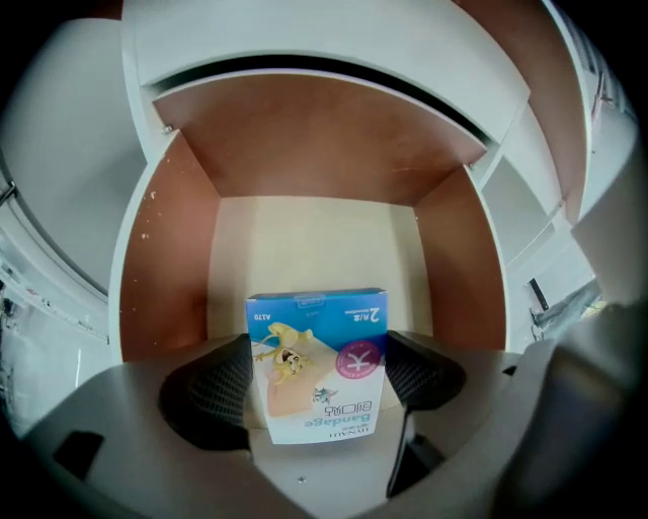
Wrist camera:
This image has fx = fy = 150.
Work out how far the box seen at x=319, y=344 is from the camera's viewpoint. (in cm) Digits only. 7.6
camera to the point at x=311, y=246 distance pls
(in cm) Digits only. 16.6
How far back from the lens is the point at x=452, y=303 (cm)? Digits only. 14.3
Find the depth of the point at x=270, y=337. (in cm) Digits only. 7.4
